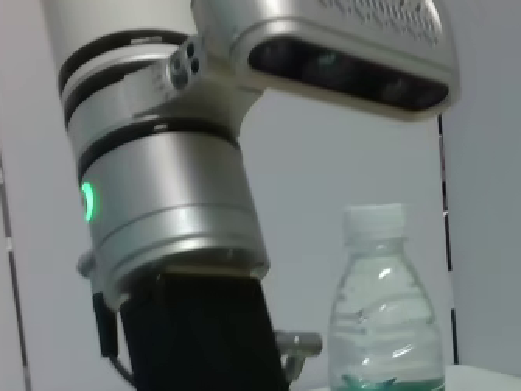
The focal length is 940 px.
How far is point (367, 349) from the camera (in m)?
0.471
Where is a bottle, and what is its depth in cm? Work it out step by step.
Location: (384, 338)
Opposite edges: (330, 385), (443, 377)
Size in pixels = sqrt((443 - 330)^2 + (385 - 377)^2) = 113 px
Real size ≈ 5.8 cm
Depth = focal length * real size / size in pixels = 940 * 5.8 / 113 = 48.2 cm
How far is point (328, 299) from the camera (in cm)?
89.9
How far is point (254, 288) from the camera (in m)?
0.294
